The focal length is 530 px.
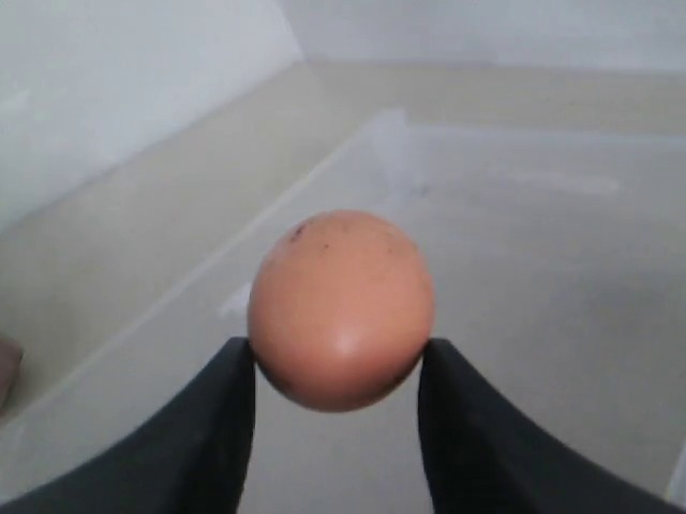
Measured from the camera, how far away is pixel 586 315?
0.25 meters

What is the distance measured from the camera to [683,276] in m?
0.25

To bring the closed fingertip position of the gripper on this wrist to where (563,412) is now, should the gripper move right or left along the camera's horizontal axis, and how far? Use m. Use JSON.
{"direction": "right", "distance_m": 0.092}

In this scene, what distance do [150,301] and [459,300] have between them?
253 millimetres

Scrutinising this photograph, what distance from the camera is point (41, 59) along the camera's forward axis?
665 millimetres

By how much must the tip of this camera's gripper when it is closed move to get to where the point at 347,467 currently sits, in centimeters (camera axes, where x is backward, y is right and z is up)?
(-11.5, 0.3, -7.1)

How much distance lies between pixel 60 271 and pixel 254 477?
1.767 feet

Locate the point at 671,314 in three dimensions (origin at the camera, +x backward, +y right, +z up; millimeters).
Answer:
(-238, 147, -35)

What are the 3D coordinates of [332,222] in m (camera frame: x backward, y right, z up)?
(-0.113, -0.002, 0.003)

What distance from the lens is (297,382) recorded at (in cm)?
10.0

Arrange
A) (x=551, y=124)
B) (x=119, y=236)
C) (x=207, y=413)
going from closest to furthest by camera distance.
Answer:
(x=207, y=413)
(x=551, y=124)
(x=119, y=236)

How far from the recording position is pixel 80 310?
1.481 ft

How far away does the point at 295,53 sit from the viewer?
86.8 cm

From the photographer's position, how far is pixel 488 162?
0.40 metres

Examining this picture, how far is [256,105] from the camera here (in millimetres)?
772

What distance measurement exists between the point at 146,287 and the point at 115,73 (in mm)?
415

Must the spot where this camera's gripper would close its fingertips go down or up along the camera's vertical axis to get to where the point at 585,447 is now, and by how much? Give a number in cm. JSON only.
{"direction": "down", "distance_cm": 4.9}

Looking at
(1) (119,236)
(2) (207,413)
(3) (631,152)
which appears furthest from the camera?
(1) (119,236)

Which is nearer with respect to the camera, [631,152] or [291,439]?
[291,439]

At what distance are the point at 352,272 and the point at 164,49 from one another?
0.75 m

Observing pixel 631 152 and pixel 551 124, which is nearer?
pixel 631 152

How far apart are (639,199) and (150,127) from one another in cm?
67.7

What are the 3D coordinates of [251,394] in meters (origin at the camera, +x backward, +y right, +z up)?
(-0.090, -0.015, -0.027)

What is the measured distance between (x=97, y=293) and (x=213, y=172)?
0.20 m

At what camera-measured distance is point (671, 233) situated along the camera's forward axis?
0.906ft

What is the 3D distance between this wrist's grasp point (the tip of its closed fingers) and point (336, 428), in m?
0.15

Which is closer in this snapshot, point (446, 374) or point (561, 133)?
point (446, 374)
